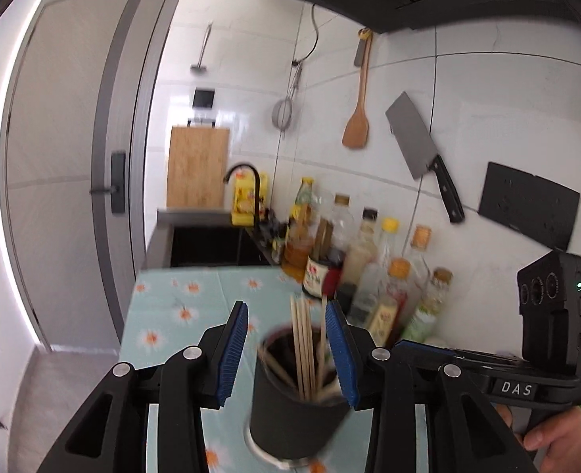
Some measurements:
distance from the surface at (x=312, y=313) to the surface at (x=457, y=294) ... 32 cm
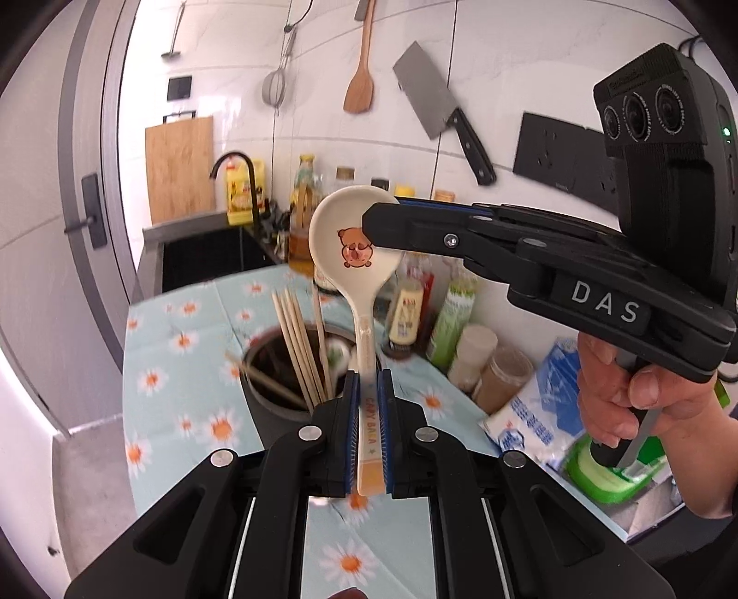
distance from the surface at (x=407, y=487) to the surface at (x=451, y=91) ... 48 cm
